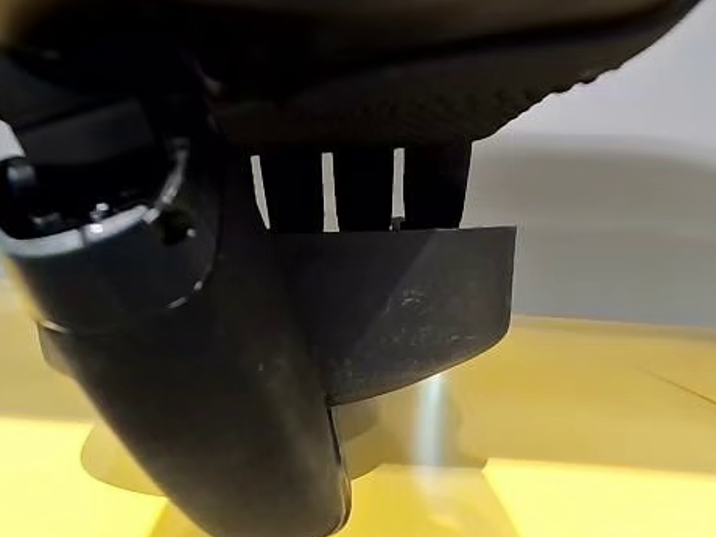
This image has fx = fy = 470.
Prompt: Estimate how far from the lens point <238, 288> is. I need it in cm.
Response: 6.1 centimetres

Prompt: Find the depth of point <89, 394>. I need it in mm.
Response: 59 millimetres

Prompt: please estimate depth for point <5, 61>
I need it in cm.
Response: 5.0 centimetres

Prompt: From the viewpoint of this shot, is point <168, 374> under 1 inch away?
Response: No

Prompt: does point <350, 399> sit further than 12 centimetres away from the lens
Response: No

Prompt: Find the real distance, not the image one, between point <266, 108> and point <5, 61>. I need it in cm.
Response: 2.9 centimetres

